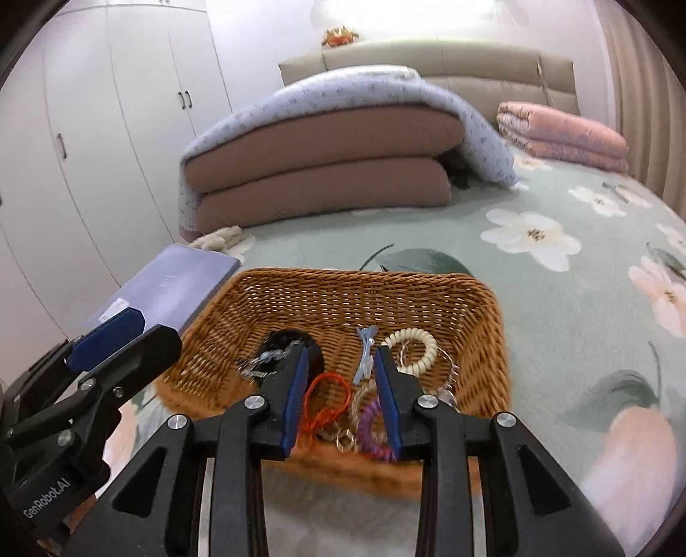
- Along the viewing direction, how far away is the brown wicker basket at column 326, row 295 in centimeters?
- Depth: 27.3 cm.
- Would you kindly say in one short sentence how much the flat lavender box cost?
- I can't tell the price of the box from the photo.
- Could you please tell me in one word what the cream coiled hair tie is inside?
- Basket
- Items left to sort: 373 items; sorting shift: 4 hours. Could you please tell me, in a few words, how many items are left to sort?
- 373 items
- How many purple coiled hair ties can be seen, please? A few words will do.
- One purple hair tie
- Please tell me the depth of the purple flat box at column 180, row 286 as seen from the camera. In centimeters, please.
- Roughly 37.9 cm.
